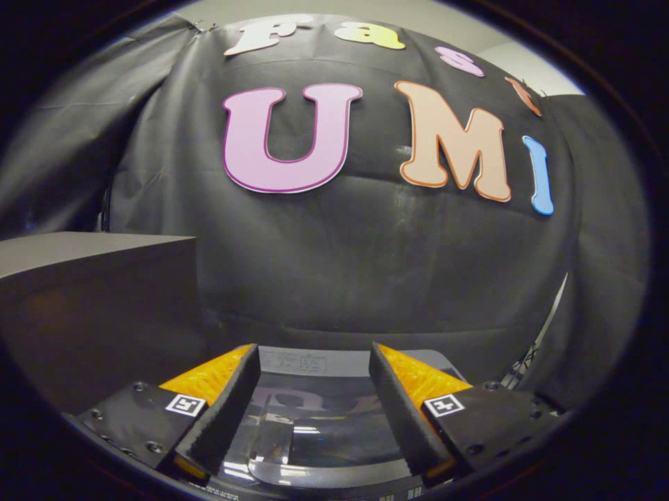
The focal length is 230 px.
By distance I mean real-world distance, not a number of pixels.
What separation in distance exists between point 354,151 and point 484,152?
316 millimetres

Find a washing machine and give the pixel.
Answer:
(317, 431)

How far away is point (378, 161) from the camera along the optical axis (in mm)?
399

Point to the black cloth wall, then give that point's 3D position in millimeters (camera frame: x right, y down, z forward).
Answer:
(359, 264), at (49, 32, 444)

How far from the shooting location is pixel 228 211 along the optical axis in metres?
0.41

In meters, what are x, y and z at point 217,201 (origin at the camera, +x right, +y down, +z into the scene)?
(-0.234, -0.116, 0.407)

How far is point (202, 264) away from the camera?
17.01 inches

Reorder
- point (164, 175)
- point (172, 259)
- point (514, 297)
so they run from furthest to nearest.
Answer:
point (514, 297), point (164, 175), point (172, 259)

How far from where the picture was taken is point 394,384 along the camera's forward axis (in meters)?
0.09

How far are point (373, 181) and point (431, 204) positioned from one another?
127 millimetres

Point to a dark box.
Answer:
(94, 306)

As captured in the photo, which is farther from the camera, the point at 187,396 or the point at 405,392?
the point at 405,392

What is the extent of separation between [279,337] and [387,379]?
0.43 m

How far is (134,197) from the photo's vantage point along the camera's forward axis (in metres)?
0.34

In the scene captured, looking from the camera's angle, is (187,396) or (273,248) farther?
(273,248)

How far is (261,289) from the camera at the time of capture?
0.45 meters

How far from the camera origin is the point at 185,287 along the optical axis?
226 millimetres

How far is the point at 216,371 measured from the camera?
9.2 cm

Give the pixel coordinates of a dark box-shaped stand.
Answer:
(87, 278)

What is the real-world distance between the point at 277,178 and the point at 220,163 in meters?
0.13

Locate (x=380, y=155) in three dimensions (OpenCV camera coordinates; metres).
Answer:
(0.090, -0.209, 0.396)
